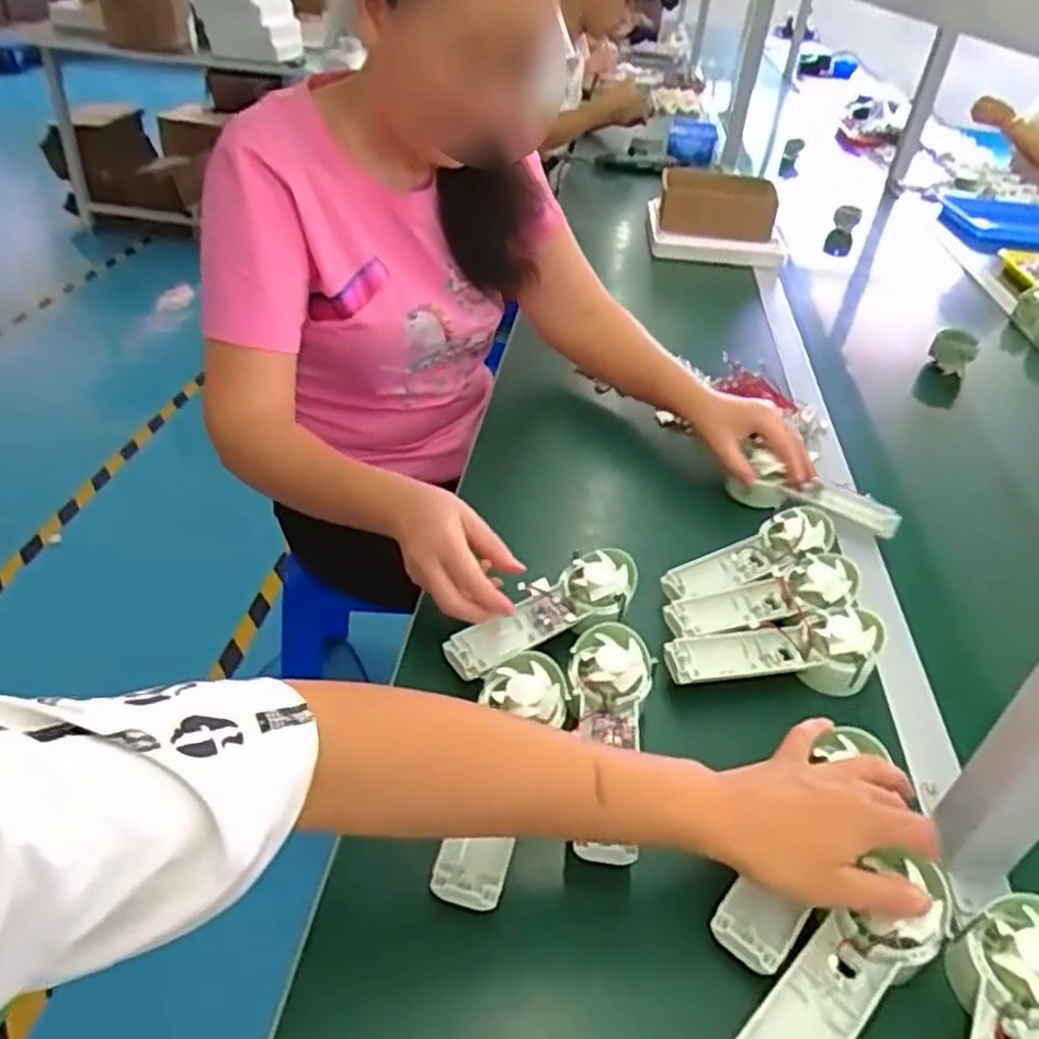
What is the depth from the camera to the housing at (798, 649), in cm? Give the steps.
Edge pixels: (663, 650), (881, 650)
True span across the line of sight ≈ 17.6 cm
Apparent span = 881 − 663 = 218 px
Focal length ≈ 780 px
Distance from the camera = focal length × true span / apparent span = 780 × 17.6 / 218 = 63.0 cm
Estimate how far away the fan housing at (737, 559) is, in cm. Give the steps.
Edge pixels: (662, 591), (831, 519)
True span across the line of sight ≈ 17.1 cm
Apparent span = √((831 − 662)² + (591 − 519)²) = 184 px
Distance from the camera = focal length × true span / apparent span = 780 × 17.1 / 184 = 72.5 cm
